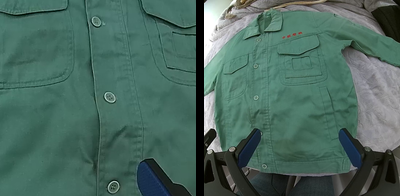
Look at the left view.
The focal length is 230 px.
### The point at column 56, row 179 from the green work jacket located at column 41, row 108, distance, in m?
0.075

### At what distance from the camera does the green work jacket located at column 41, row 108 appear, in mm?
235

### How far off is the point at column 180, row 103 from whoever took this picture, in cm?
27.2

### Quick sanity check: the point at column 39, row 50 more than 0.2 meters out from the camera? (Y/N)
Y

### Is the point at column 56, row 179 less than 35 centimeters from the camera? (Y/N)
Y

